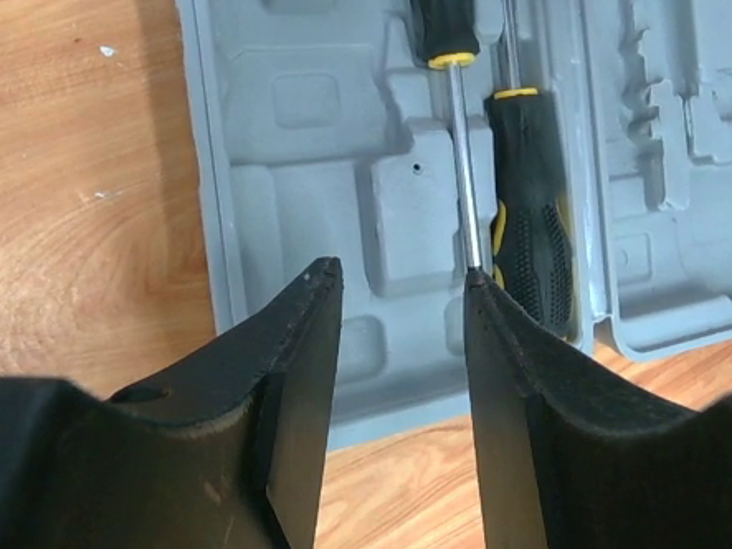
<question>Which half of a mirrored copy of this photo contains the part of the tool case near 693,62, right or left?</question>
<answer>Left.</answer>
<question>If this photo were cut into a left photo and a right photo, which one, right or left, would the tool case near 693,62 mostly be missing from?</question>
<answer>Left.</answer>
